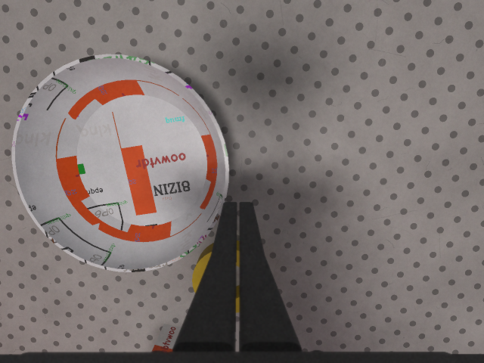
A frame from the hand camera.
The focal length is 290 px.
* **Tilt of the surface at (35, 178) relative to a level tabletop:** 74 degrees
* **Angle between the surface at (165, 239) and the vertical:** 33 degrees
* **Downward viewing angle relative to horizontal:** 79 degrees
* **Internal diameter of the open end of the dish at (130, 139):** 142 mm
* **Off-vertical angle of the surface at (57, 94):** 18 degrees
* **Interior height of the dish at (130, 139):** 39 mm
